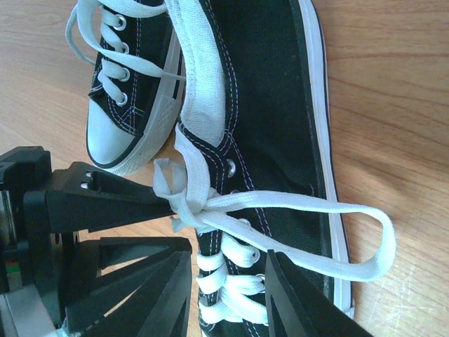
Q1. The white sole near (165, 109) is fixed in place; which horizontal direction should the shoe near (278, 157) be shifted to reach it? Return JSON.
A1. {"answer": "left"}

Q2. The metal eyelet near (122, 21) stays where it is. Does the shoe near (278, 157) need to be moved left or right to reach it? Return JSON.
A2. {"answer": "left"}

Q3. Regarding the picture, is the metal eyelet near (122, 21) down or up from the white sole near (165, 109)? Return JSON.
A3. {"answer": "up"}

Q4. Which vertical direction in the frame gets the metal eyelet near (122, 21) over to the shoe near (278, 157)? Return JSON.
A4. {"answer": "down"}

